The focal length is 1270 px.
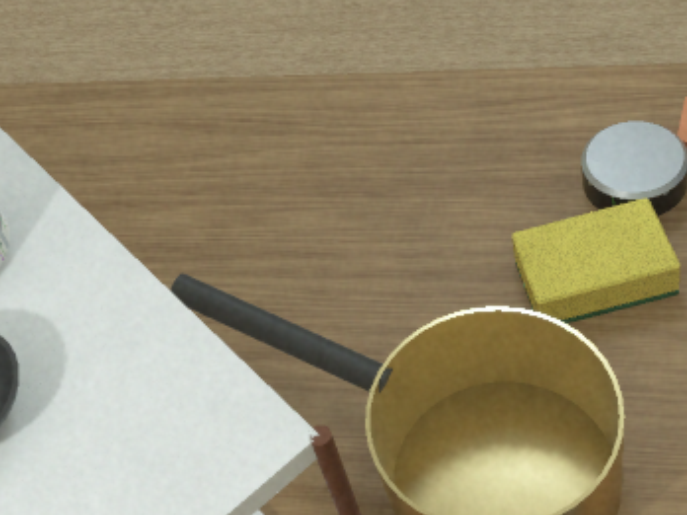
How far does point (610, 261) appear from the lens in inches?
38.53

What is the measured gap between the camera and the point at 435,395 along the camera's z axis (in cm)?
96.2

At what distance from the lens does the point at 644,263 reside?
3.190 feet

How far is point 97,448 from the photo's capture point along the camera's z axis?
617mm

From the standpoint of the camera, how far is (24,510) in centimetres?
60.3

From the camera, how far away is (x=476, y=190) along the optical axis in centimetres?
109.4

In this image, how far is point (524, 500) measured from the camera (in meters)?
0.910

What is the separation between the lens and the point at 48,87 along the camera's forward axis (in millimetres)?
1276

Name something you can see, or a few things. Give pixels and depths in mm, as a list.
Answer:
- sponge (597, 263): 980 mm
- can (634, 166): 1034 mm
